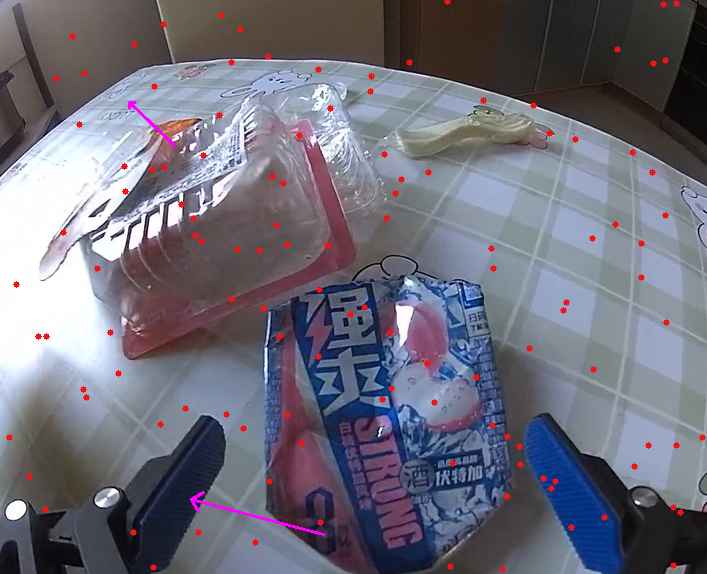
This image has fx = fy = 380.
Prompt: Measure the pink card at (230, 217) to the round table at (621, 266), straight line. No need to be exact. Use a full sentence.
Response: A string stretched from the pink card at (230, 217) to the round table at (621, 266) would measure 0.22 metres.

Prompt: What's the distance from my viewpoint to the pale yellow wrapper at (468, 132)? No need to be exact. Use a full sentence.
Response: Measured from the camera, the pale yellow wrapper at (468, 132) is 0.26 metres away.

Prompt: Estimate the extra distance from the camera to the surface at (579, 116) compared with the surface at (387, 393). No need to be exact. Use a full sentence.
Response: The surface at (579, 116) sits deeper in the scene than the surface at (387, 393), by 1.12 metres.

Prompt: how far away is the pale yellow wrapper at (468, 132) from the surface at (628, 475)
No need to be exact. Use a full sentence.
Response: The segment joining the surface at (628, 475) and the pale yellow wrapper at (468, 132) has a length of 0.25 metres.

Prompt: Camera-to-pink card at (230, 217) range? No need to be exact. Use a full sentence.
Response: The camera is separated from the pink card at (230, 217) by 0.15 metres.

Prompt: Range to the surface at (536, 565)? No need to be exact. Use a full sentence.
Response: From the lens, the surface at (536, 565) is about 0.10 metres away.

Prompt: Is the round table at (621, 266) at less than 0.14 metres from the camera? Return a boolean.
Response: False

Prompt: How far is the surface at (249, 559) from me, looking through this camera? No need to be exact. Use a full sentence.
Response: Relative to the camera, the surface at (249, 559) sits at a depth of 0.12 metres.

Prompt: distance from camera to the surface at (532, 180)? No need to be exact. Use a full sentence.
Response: Measured from the camera, the surface at (532, 180) is 0.24 metres away.

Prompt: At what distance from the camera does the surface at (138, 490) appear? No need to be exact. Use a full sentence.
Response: From the viewpoint of this photo, the surface at (138, 490) is 0.07 metres away.

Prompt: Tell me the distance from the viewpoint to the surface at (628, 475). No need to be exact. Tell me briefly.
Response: The depth of the surface at (628, 475) is 0.12 metres.

